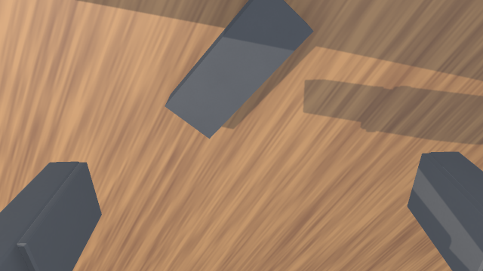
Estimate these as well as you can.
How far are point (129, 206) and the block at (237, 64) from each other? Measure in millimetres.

roughly 157 millimetres

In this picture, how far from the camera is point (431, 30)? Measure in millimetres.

roughly 199 millimetres

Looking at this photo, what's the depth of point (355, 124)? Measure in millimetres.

roughly 231 millimetres

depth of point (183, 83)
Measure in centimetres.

roughly 19.6 centimetres

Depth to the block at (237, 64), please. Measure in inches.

roughly 7.5 inches

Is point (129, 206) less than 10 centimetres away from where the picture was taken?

nope

